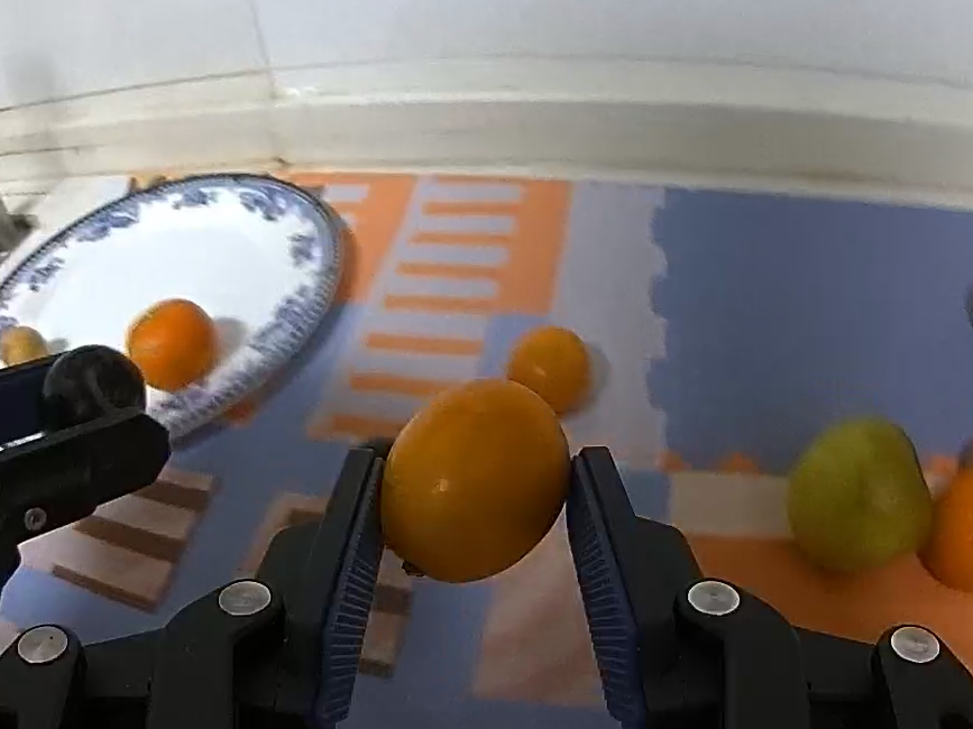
**Question:** Would a leftward swipe starting at the large orange located at [480, 463], as seen by the camera, head toward the green fruit located at [861, 504]?
**Answer:** no

**Question:** With zero at the image's left edge, would a horizontal ruler reading at the green fruit located at [861, 504] exceed one at the large orange located at [480, 463]?
**Answer:** yes

**Question:** Suppose the green fruit located at [861, 504] and the large orange located at [480, 463] were aligned directly in front of the lens, one behind the other. Which would hide the other, the large orange located at [480, 463] or the green fruit located at [861, 504]?
**Answer:** the large orange

